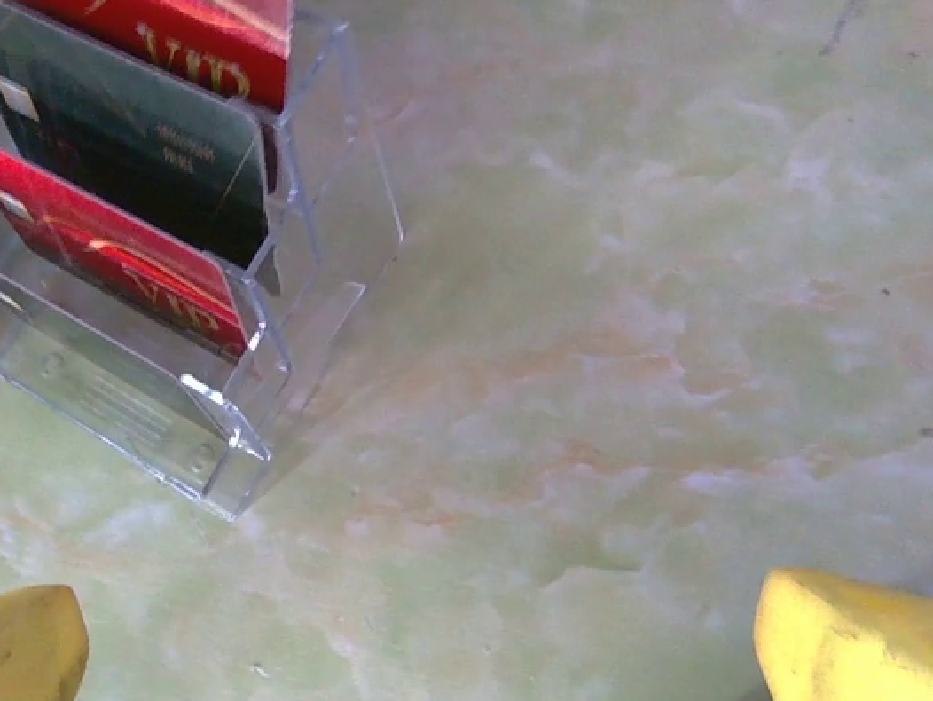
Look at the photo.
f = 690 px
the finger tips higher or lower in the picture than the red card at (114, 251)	lower
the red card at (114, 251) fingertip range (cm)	12.6
